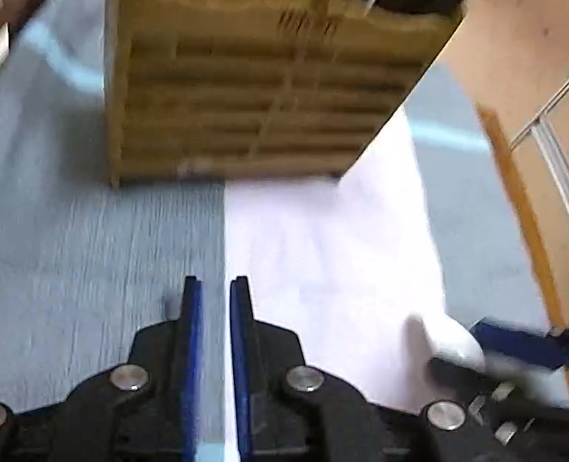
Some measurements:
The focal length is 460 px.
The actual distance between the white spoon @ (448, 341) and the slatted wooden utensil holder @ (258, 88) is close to 6.7 inches.
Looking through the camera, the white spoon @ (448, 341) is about 9.5 inches away.
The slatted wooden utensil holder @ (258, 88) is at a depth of 7.2 inches.
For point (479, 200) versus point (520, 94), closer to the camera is point (479, 200).
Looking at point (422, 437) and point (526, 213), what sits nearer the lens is point (422, 437).
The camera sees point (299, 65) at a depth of 6.9 inches.
